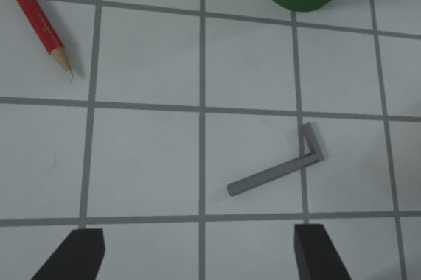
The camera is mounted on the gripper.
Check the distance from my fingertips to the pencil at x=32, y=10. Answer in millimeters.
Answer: 150
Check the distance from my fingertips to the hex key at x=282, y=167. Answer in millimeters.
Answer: 113
